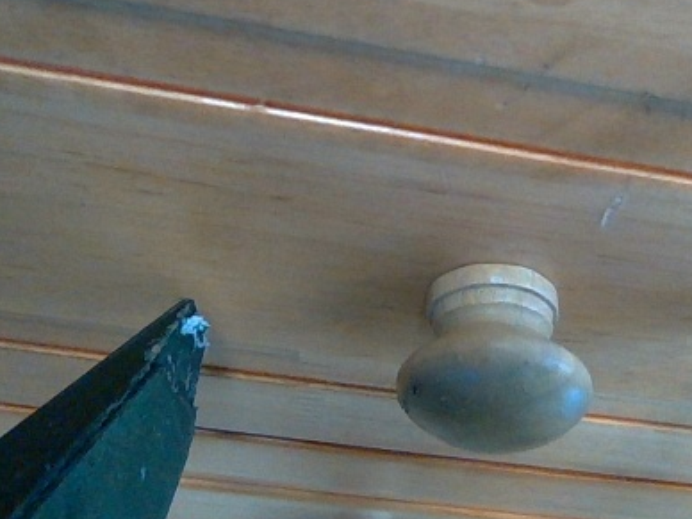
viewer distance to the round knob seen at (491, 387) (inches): 3.4
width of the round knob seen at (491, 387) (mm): 21
